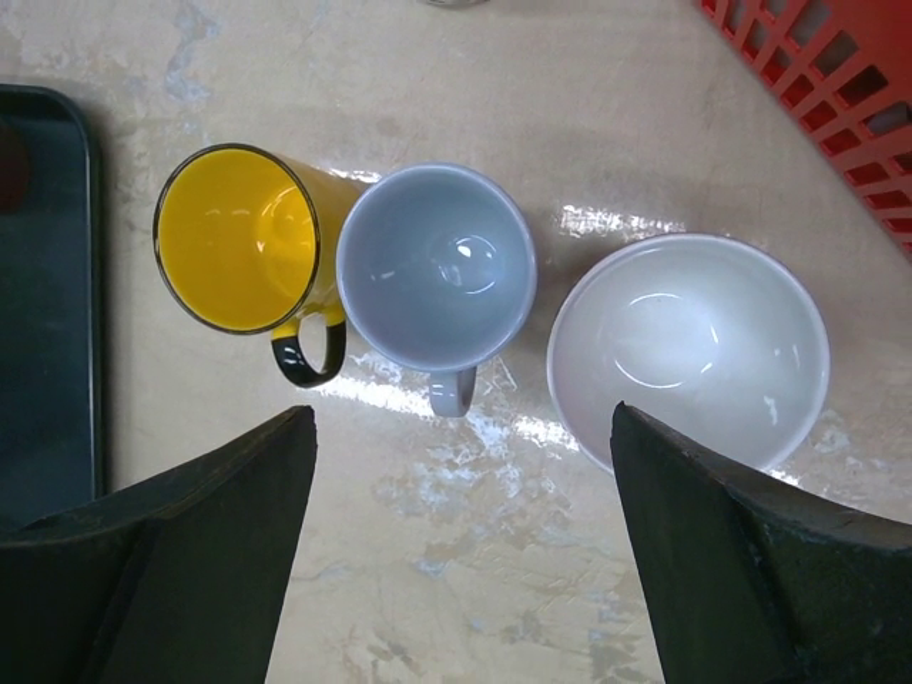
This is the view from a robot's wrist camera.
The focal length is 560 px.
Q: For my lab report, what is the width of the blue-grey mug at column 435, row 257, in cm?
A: 8.3 cm
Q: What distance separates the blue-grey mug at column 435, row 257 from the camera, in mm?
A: 300 mm
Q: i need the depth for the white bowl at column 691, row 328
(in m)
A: 0.295 m
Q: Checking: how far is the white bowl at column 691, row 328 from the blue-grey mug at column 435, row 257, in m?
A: 0.141 m
